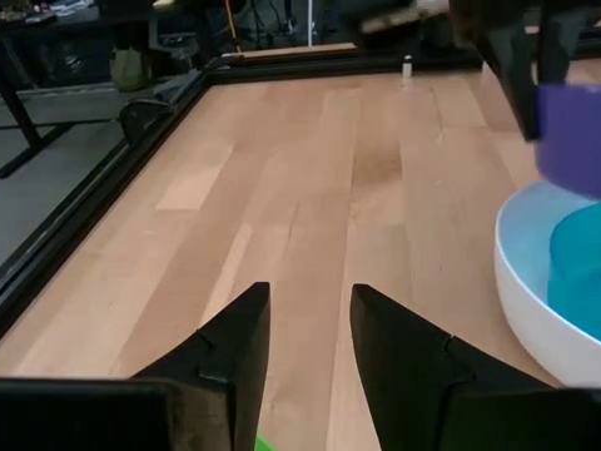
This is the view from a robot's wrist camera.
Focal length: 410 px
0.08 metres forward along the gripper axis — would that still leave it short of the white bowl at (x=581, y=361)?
no
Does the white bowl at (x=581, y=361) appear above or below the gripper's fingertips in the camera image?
below
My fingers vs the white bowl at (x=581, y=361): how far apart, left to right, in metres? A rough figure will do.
right by 0.13
